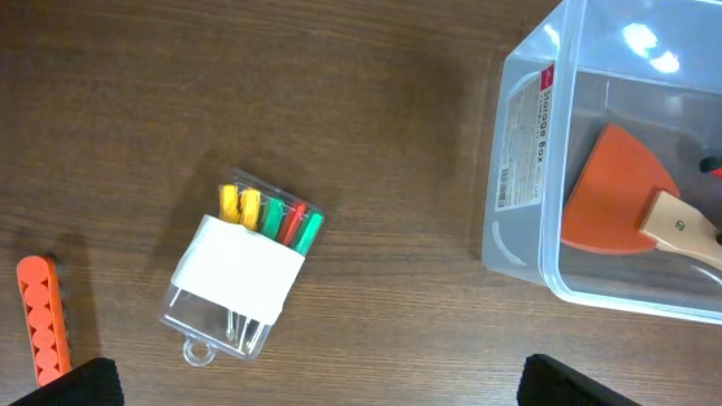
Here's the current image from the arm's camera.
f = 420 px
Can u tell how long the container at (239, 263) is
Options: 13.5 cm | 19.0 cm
13.5 cm

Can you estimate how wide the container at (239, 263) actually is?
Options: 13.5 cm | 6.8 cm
6.8 cm

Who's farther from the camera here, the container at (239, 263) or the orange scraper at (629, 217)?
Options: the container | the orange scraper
the orange scraper

